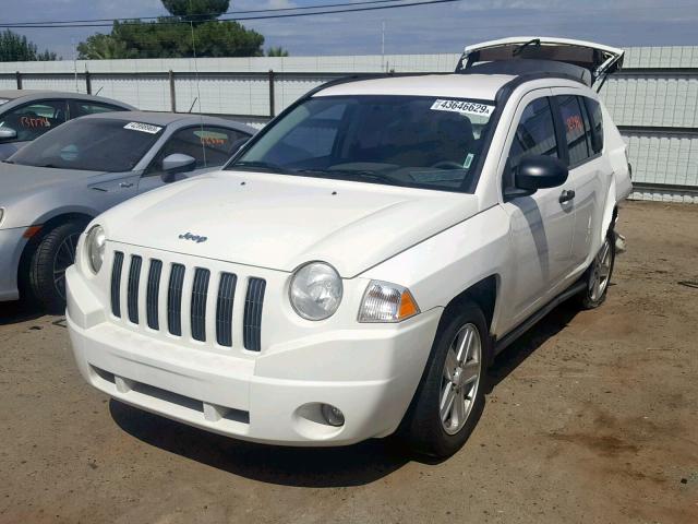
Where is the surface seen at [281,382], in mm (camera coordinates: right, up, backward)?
(-271, -487, -3105)

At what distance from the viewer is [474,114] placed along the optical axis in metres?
4.35

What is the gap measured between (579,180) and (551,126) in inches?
18.4

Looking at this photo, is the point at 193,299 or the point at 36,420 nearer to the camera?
the point at 193,299

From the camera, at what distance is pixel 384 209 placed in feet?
12.1

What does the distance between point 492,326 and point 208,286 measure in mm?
1603

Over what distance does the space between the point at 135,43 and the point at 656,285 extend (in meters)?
32.0

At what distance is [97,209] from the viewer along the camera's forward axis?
6.05m

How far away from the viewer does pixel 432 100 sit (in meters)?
4.51

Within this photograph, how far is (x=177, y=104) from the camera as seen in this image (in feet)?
59.2

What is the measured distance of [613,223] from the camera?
6.32 metres

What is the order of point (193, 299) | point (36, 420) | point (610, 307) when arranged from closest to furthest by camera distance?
point (193, 299) → point (36, 420) → point (610, 307)

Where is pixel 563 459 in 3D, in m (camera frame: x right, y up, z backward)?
(1.07, -0.98, -3.83)

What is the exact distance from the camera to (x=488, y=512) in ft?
10.9

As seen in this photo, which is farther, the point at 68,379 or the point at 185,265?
the point at 68,379

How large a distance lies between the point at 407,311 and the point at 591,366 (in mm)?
2467

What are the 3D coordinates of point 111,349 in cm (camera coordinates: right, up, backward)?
(-107, -40, -348)

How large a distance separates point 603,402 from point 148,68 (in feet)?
53.2

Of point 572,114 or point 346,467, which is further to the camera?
point 572,114

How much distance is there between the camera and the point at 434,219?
11.7ft

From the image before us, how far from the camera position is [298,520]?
325 cm

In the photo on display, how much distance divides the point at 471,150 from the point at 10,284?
11.7ft

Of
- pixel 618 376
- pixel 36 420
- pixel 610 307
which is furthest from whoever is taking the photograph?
pixel 610 307
